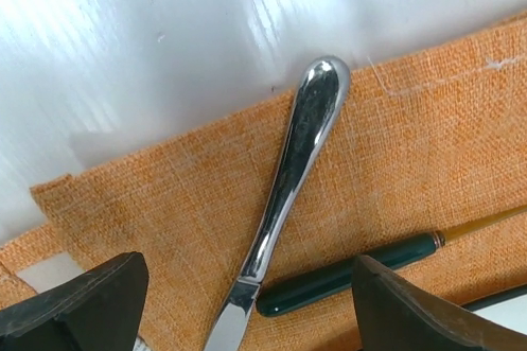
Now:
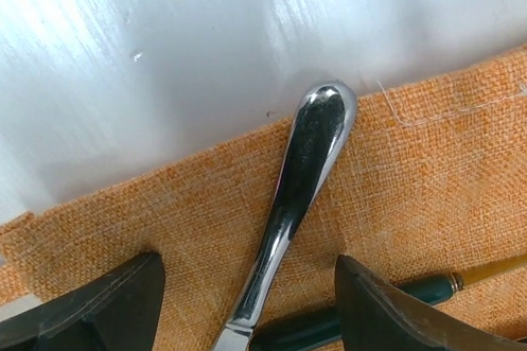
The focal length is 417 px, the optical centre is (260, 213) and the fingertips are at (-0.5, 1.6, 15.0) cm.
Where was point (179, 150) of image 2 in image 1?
[195, 118]
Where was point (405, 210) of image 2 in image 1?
[393, 172]
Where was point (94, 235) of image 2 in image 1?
[123, 198]
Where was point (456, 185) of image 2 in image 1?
[436, 149]
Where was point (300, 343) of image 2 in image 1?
[301, 298]
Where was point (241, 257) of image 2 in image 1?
[250, 217]
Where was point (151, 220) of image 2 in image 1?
[173, 182]
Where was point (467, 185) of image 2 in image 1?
[445, 149]
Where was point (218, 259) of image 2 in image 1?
[231, 221]
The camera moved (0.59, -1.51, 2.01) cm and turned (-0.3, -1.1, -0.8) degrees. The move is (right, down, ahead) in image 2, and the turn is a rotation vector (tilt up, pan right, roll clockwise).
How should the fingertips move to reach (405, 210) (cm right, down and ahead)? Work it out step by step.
Same point in image 1: (393, 172)
Lens distortion: small
With the camera's turn undone = (393, 172) rotated by (0.3, 1.1, 0.8) degrees = (403, 171)
Disparity in y = 171 − 210 = -39 px
Pixels from centre = 171 − 213 = -42 px
Depth = (focal length × move down − pixels from centre × move ahead) ÷ disparity = (417 × (-1.51) − (-42) × 2.01) ÷ (-39) = (-629.67 − (-84.42)) ÷ (-39) = -545.25 ÷ (-39) = 14.0 cm
Right of the camera = (x − centre x) × depth ÷ focal length = (405 − 260) × 14.0 ÷ 417 = 4.9 cm
Down from the camera = (y − centre y) × depth ÷ focal length = (210 − 213) × 14.0 ÷ 417 = -0.1 cm
From the fingertips = (right, down, depth) − fingertips = (4.9, -0.1, 14.0) − (-0.5, 1.6, 15.0) = (5.4, -1.7, -1.0) cm
Between the fingers? no
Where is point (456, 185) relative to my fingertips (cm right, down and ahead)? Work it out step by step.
Same point in image 1: (436, 149)
Lens distortion: small
With the camera's turn undone = (436, 149) rotated by (0.3, 1.1, 0.8) degrees = (447, 149)
Disparity in y = 149 − 185 = -36 px
Pixels from centre = 149 − 213 = -64 px
Depth = (focal length × move down − pixels from centre × move ahead) ÷ disparity = (417 × (-1.51) − (-64) × 2.01) ÷ (-36) = (-629.67 − (-128.64)) ÷ (-36) = -501.03 ÷ (-36) = 13.9 cm
Right of the camera = (x − centre x) × depth ÷ focal length = (456 − 260) × 13.9 ÷ 417 = 6.5 cm
Down from the camera = (y − centre y) × depth ÷ focal length = (185 − 213) × 13.9 ÷ 417 = -0.9 cm
From the fingertips = (right, down, depth) − fingertips = (6.5, -0.9, 13.9) − (-0.5, 1.6, 15.0) = (7.0, -2.5, -1.1) cm
Between the fingers? no
